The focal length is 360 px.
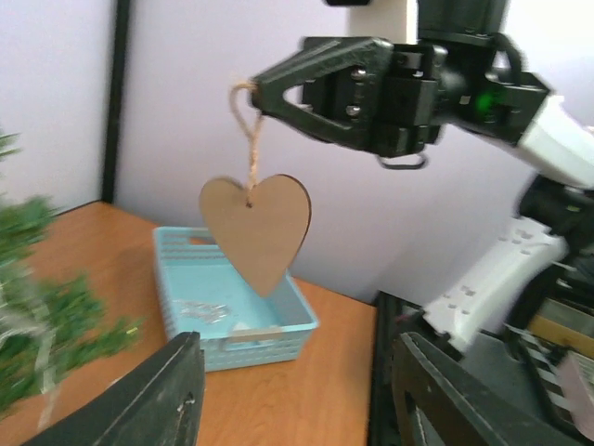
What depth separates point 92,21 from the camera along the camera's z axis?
72.2 cm

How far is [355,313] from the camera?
0.75m

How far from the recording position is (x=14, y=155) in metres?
0.66

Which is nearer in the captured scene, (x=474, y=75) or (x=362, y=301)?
(x=474, y=75)

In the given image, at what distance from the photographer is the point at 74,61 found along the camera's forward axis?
2.342 ft

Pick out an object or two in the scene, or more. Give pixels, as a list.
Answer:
- brown cardboard heart (255, 228)

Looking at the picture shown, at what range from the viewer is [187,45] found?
2.542ft

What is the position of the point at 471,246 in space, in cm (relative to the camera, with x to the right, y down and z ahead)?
(37.8, 4.8, 76.8)

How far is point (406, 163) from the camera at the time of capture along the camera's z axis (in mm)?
739

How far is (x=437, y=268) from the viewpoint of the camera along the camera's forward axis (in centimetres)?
80.1

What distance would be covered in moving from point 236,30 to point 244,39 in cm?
2.5

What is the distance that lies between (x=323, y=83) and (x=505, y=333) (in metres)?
0.79

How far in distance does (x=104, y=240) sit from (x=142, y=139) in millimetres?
272

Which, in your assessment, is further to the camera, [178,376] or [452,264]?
[452,264]

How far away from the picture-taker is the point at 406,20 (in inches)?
8.76

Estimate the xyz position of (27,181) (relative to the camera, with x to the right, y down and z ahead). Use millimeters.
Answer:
(-526, -84, 708)

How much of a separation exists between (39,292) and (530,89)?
39.6cm

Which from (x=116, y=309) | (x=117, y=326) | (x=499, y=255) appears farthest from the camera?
(x=116, y=309)
